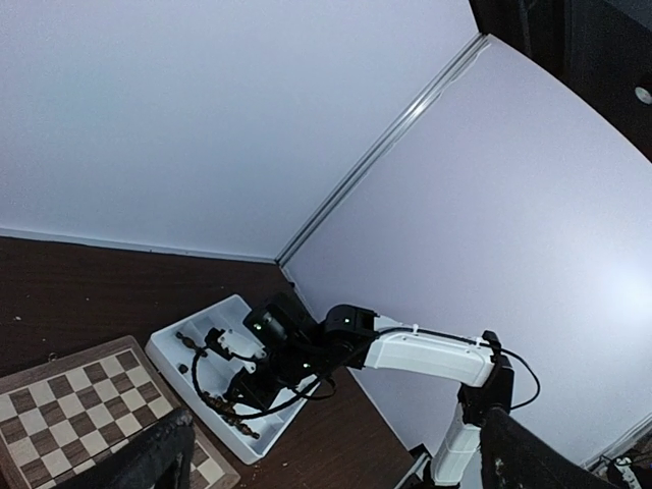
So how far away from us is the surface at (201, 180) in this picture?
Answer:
68.9 centimetres.
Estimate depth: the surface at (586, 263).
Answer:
66.3 centimetres.
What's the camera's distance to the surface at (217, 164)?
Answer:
68.6 centimetres.
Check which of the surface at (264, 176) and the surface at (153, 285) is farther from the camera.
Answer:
The surface at (264, 176).
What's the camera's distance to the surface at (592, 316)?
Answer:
64.4 centimetres.
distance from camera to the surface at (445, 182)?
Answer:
87.1 centimetres.
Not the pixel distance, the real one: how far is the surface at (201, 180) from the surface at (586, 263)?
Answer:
90.0 centimetres.
